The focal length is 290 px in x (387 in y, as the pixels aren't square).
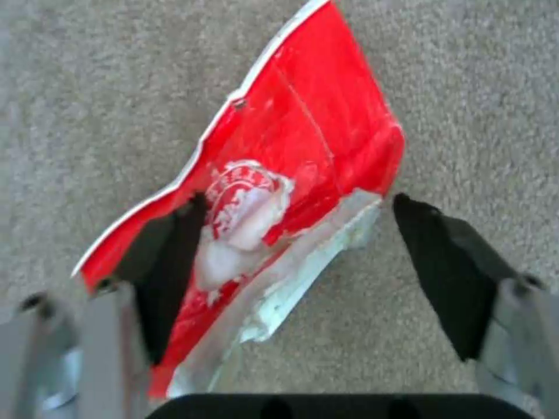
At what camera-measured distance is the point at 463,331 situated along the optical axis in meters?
0.09

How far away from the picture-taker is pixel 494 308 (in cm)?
8.1

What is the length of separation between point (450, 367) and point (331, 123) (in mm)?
121

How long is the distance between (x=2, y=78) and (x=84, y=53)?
0.147 ft

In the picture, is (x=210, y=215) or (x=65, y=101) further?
(x=65, y=101)

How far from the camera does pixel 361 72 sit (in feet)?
0.42

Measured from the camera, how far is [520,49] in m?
0.15

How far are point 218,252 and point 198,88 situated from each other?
7.0 centimetres

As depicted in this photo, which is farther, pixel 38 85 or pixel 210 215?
pixel 38 85

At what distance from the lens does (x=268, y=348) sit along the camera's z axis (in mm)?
156

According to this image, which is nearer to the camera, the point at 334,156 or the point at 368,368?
the point at 334,156

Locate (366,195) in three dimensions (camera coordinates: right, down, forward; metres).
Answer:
(0.039, -0.006, 0.128)

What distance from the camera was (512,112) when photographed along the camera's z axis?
15.0cm

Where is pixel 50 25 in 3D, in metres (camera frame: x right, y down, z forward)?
(-0.122, -0.074, 0.150)

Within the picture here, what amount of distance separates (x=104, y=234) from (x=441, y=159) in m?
0.18

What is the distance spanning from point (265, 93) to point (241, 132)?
18 millimetres

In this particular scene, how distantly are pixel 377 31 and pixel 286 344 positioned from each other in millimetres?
136

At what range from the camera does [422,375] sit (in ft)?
0.51

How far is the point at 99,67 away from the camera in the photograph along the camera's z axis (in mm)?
151

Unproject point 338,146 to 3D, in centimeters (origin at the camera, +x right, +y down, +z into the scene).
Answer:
(2.6, -2.2, 12.7)

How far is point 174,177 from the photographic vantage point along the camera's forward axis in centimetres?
15.2
